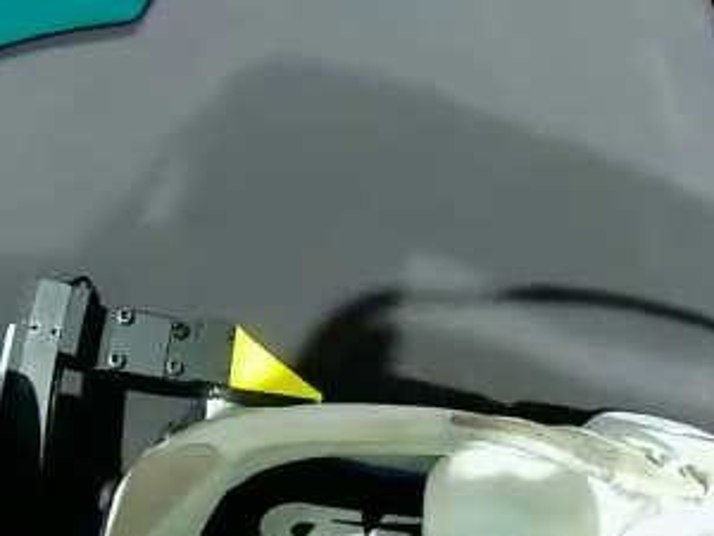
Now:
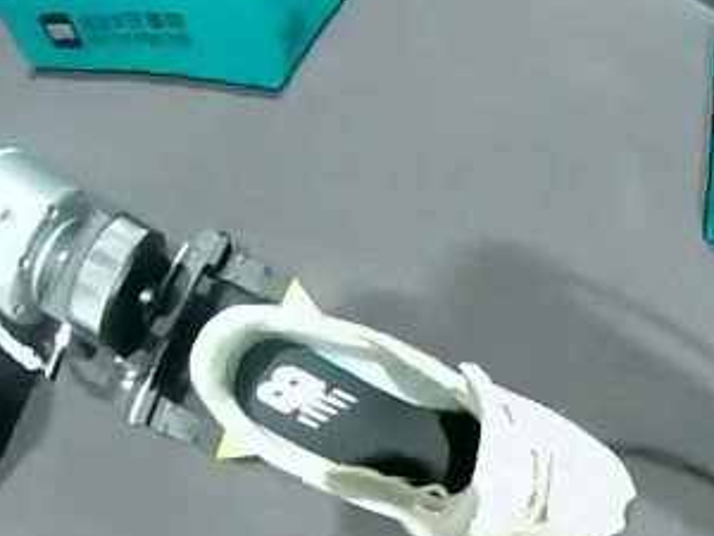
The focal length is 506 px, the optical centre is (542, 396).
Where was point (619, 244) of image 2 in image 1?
[678, 166]
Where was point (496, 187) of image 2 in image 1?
[511, 102]
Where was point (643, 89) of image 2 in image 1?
out of view
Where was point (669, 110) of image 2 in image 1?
out of view
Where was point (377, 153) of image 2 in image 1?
[318, 75]
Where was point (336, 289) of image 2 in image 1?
[310, 310]
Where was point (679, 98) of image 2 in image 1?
out of view
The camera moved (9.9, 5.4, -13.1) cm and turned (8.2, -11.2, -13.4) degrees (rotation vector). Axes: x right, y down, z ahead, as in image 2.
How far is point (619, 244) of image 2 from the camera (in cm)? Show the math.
Match in image 1: (678, 166)
Lens distortion: too large to triangulate
Estimated depth ≈ 40.3 cm
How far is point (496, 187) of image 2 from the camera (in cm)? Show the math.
Match in image 1: (511, 102)
Lens distortion: too large to triangulate
Estimated depth ≈ 37.8 cm
